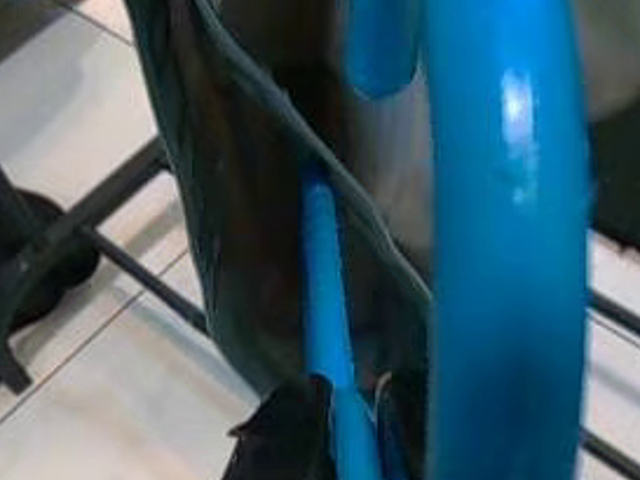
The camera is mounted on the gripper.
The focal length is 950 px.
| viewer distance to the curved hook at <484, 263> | 48 millimeters. |
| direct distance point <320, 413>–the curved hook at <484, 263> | 37 millimeters. |
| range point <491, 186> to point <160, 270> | 954 millimeters. |
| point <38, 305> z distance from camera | 960 millimeters. |
